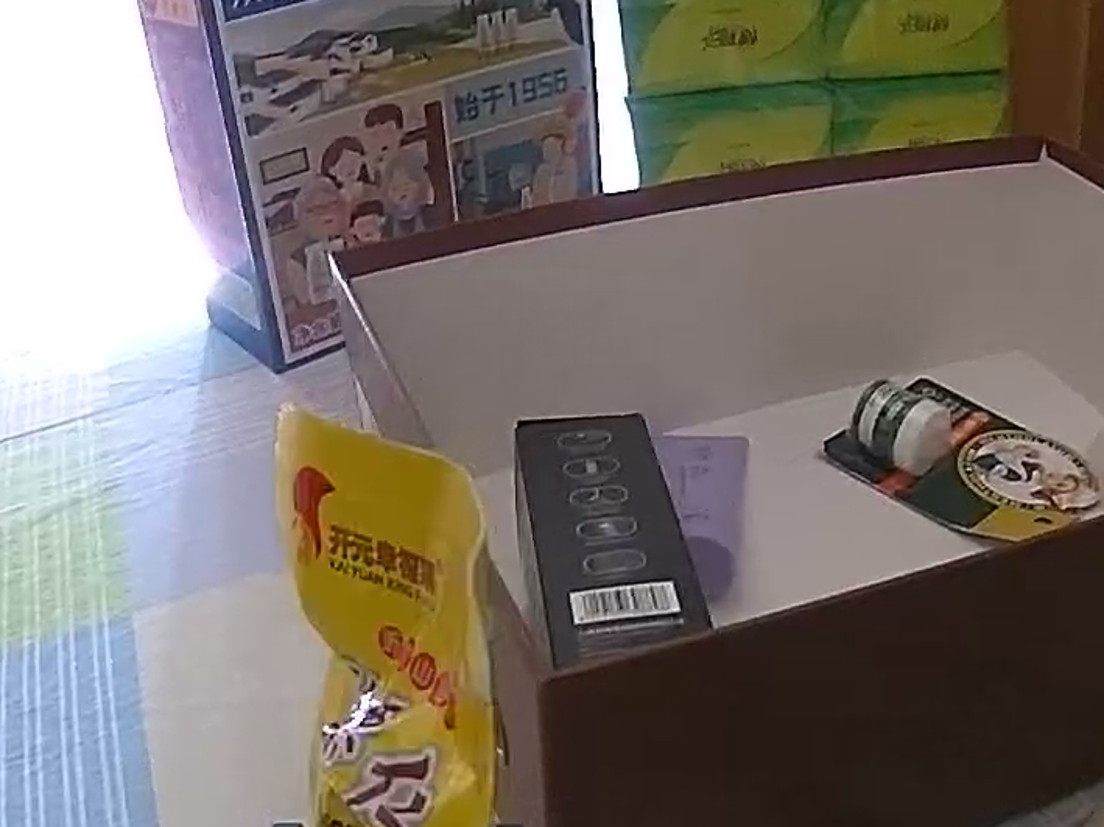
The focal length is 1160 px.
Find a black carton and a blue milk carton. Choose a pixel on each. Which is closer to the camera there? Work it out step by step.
Black carton: pixel (601, 539), depth ≈ 32.9 cm
Blue milk carton: pixel (376, 61), depth ≈ 53.1 cm
Compare the depths: 32.9 < 53.1
Closer: black carton
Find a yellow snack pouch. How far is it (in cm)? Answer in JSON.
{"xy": [383, 665], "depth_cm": 14.2}
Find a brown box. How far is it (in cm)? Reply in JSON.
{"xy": [967, 695], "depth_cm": 27.2}
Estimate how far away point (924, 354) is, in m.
0.51
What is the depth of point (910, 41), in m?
0.61
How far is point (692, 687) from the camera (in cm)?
24.5
